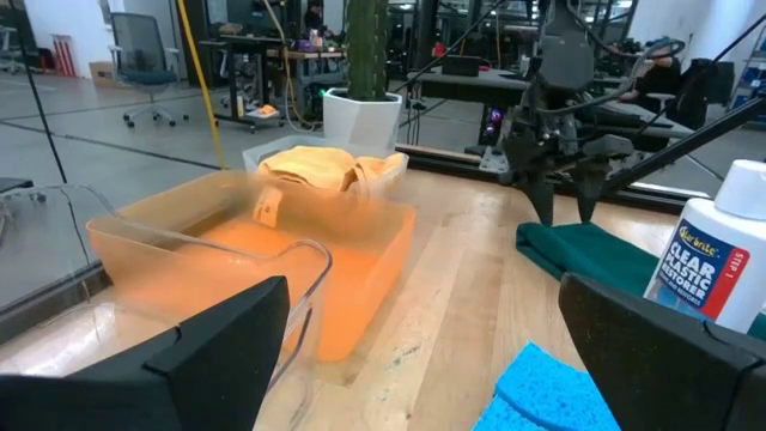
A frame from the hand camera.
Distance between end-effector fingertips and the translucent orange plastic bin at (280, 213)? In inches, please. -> 15.4
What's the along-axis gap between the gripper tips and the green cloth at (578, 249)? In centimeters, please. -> 34.1
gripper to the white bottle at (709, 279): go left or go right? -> right
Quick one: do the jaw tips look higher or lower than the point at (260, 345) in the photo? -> higher
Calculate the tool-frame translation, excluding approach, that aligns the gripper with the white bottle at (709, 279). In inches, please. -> 7.4 to the right, 2.4 down
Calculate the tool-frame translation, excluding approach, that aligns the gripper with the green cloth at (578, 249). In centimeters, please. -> 22.7 to the right, 14.3 down
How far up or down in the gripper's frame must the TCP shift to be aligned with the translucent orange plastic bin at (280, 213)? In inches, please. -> 3.9 down
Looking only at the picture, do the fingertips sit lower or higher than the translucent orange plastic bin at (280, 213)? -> lower
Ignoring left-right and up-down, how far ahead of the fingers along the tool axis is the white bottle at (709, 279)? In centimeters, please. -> 11.4
